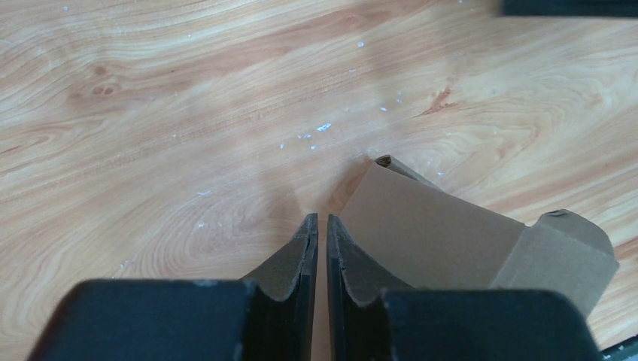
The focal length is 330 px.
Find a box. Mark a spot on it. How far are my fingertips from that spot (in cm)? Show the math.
Where the fingertips would meet: at (321, 221), depth ≈ 14.9 cm
Box: at (451, 246), depth ≈ 11.9 cm
Ahead = object depth - fingertip depth = 11.9 - 14.9 = -3.0 cm
Right of the fingertips ≈ 4.8 cm
Down from the fingertips ≈ 0.6 cm
Straight-line distance = √(ahead² + right² + down²) = √((-3.0)² + 4.8² + 0.6²) = 5.7 cm
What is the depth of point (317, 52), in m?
0.189
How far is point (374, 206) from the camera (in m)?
0.164
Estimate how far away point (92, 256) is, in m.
0.180
